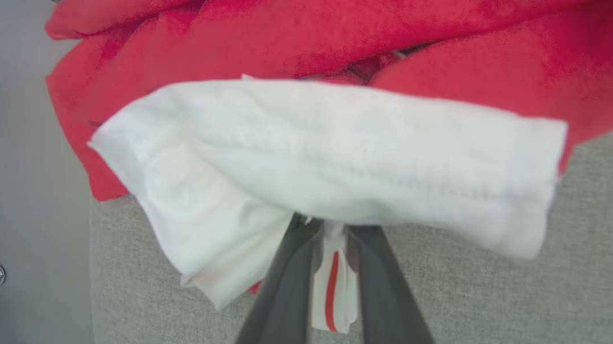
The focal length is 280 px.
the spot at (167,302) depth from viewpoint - 15.7 centimeters
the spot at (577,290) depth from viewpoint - 10.8 centimeters
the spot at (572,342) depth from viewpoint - 11.0 centimeters
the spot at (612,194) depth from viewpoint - 10.4 centimeters
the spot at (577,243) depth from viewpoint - 10.8 centimeters
